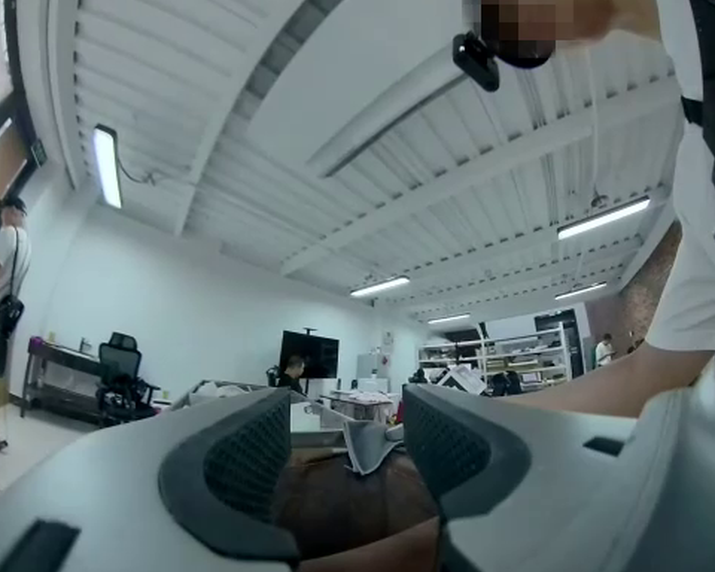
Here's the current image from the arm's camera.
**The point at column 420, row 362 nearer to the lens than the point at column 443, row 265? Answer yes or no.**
No

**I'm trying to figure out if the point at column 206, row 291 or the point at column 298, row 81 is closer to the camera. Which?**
The point at column 298, row 81

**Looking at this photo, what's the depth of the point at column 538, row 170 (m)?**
1.75 meters

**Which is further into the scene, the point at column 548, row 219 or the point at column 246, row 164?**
The point at column 548, row 219

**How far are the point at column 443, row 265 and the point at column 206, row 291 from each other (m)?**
3.82 meters

